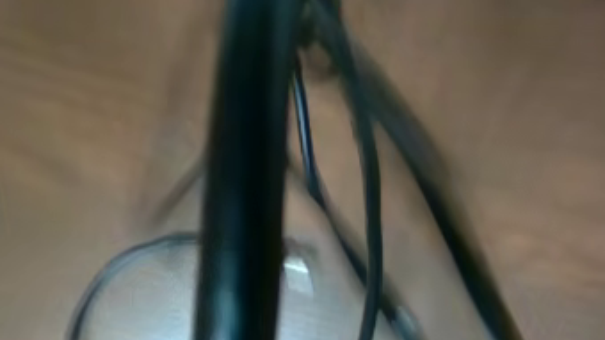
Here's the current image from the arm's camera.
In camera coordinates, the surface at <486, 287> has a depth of 28 cm.
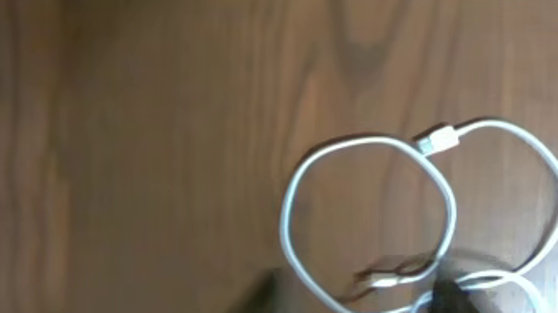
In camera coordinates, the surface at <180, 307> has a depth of 41 cm.
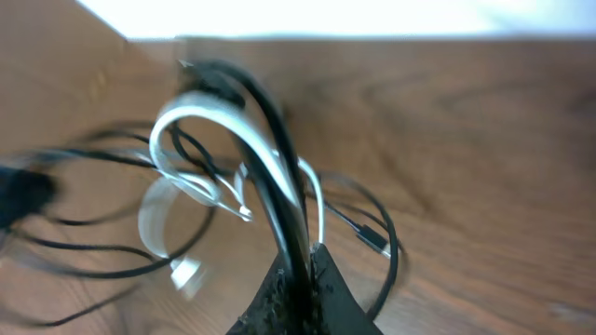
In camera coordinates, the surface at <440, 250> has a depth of 34 cm.
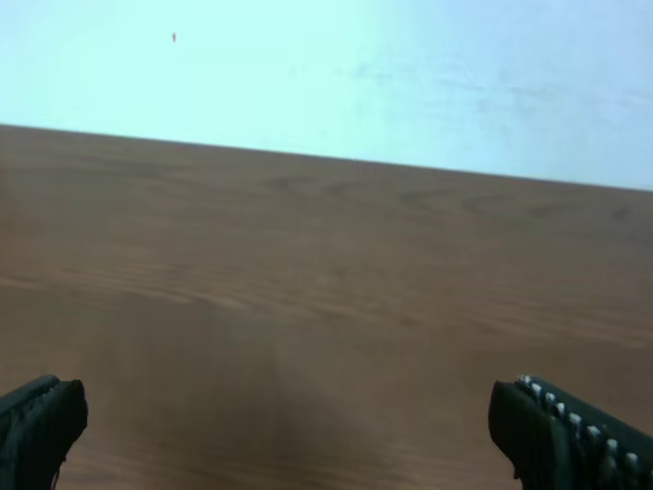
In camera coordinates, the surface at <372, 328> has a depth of 47 cm.
